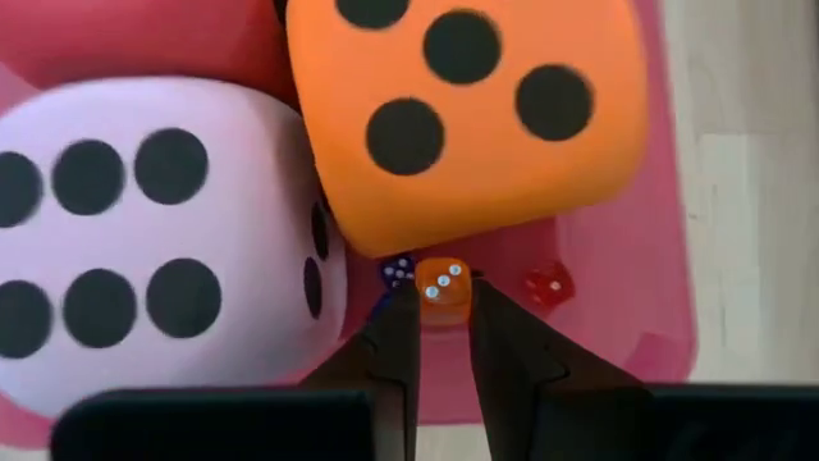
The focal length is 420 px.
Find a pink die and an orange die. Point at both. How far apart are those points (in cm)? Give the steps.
Pink die: pixel (174, 273), depth ≈ 9.0 cm
Orange die: pixel (474, 97), depth ≈ 8.7 cm
Gap in the image plane ≈ 7.4 cm
Depth gap = 9.0 − 8.7 = 0.3 cm
Total distance = √(gap in the image plane² + depth gap²) = √(7.4² + 0.3²) = 7.4 cm
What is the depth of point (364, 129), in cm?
8.8
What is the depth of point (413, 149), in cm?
8.8
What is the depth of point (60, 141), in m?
0.092
